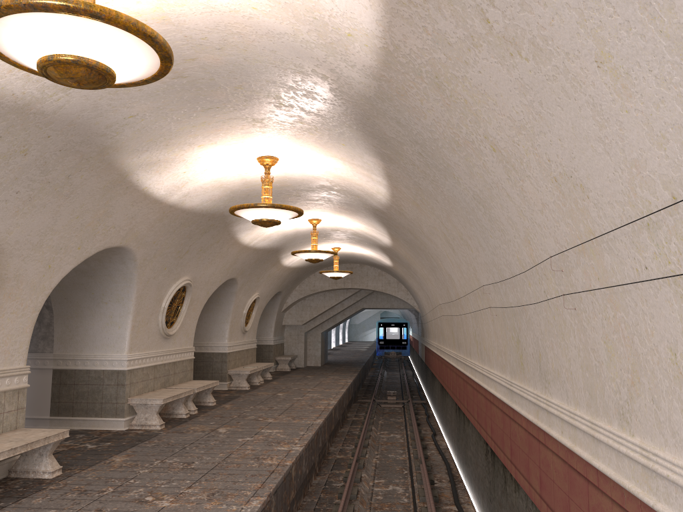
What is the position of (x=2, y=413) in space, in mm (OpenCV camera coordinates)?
(-3848, 1790, 6712)

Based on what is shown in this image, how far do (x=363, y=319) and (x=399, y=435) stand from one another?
4356 centimetres

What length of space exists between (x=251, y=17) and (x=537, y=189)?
2.37 metres

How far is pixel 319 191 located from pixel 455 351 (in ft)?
13.1

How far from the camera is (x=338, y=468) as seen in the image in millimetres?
11448

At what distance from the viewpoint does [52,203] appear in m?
6.50

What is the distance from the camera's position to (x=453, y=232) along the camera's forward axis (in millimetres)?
6578

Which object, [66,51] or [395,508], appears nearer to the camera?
[66,51]

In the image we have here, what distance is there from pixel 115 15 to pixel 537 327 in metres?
3.49

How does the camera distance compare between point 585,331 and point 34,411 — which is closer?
point 585,331

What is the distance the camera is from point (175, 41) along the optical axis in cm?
475

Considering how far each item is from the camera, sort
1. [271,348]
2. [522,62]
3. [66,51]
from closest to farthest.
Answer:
[522,62]
[66,51]
[271,348]

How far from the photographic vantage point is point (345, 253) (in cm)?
1894

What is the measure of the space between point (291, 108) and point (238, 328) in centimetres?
1156

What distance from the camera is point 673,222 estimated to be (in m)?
2.08

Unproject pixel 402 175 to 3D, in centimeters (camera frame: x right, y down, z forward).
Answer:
(67, -89, 651)

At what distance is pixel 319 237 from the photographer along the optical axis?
15.4 m

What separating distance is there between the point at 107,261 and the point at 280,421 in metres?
4.13

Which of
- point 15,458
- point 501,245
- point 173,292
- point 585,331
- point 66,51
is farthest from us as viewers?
point 173,292

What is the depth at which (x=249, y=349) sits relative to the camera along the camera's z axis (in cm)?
1818

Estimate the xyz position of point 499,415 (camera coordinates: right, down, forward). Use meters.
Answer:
(1.74, 1.76, 6.53)

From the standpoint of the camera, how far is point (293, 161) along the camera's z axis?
8188 millimetres

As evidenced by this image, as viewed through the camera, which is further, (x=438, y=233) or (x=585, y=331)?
(x=438, y=233)
